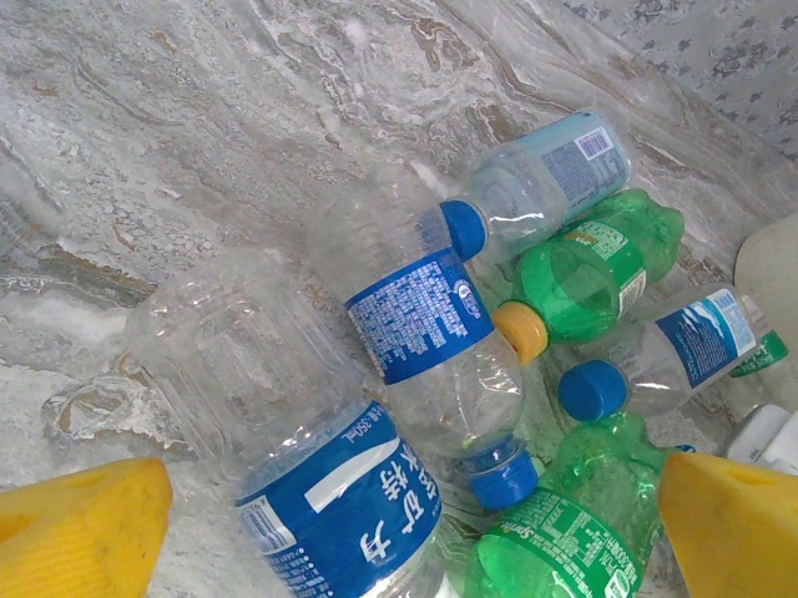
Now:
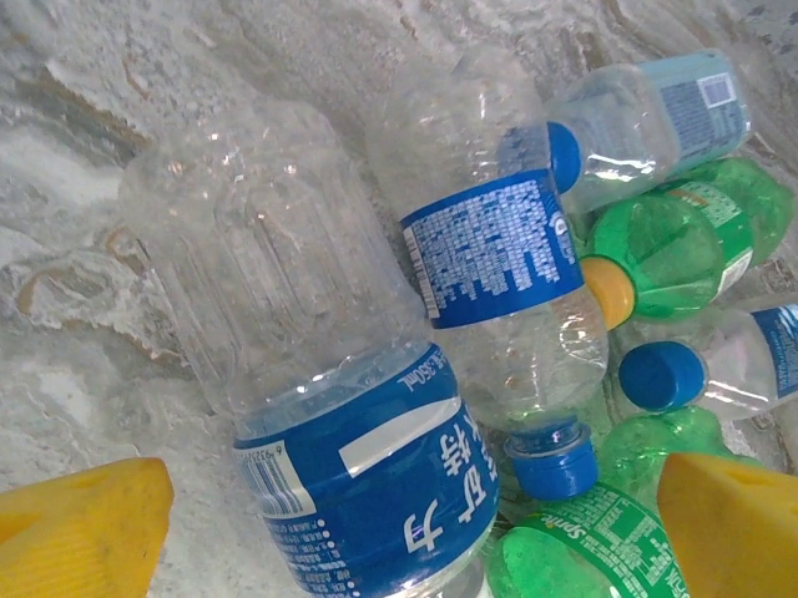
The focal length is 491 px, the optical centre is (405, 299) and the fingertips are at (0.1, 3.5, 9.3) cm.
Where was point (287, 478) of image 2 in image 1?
[272, 521]
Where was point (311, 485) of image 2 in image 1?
[289, 523]
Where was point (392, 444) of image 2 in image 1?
[342, 483]
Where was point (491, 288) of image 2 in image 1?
[416, 349]
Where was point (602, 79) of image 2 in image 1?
[493, 157]
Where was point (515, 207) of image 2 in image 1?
[422, 285]
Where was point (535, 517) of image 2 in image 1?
[496, 525]
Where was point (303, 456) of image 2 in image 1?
[280, 503]
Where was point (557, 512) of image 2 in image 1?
[513, 518]
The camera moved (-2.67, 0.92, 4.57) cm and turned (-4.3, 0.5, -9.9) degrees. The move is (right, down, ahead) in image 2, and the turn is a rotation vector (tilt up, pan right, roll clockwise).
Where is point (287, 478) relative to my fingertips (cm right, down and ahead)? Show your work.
Same point in image 1: (272, 521)
Lens distortion: small
With the camera's turn undone = (272, 521) rotated by (4.3, -0.5, 9.9) degrees = (239, 453)
Disparity in x = 239 - 287 = -48 px
Pixels from centre = 239 - 405 = -166 px
Depth = (focal length · move right - pixels from centre · move ahead) / disparity = (491 · (-2.67) - (-166) · 4.57) / (-48) = (-1310.97 - (-758.62)) / (-48) = -552.35 / (-48) = 11.5 cm
Right of the camera = (x - centre x) · depth / focal length = (287 - 405) · 11.5 / 491 = -2.8 cm
Down from the camera = (y - centre y) · depth / focal length = (478 - 299) · 11.5 / 491 = 4.2 cm
Offset = (right, down, depth) - fingertips = (-2.8, 4.2, 11.5) - (0.1, 3.5, 9.3) = (-2.9, 0.7, 2.2) cm
Between the fingers? no
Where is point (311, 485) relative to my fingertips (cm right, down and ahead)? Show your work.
Same point in image 1: (289, 523)
Lens distortion: small
With the camera's turn undone = (289, 523) rotated by (4.3, -0.5, 9.9) degrees = (255, 458)
Disparity in x = 255 - 311 = -56 px
Pixels from centre = 255 - 405 = -150 px
Depth = (focal length · move right - pixels from centre · move ahead) / disparity = (491 · (-2.67) - (-150) · 4.57) / (-56) = (-1310.97 - (-685.5)) / (-56) = -625.47 / (-56) = 11.2 cm
Right of the camera = (x - centre x) · depth / focal length = (311 - 405) · 11.2 / 491 = -2.1 cm
Down from the camera = (y - centre y) · depth / focal length = (485 - 299) · 11.2 / 491 = 4.2 cm
Offset = (right, down, depth) - fingertips = (-2.1, 4.2, 11.2) - (0.1, 3.5, 9.3) = (-2.2, 0.7, 1.9) cm
Between the fingers? maybe
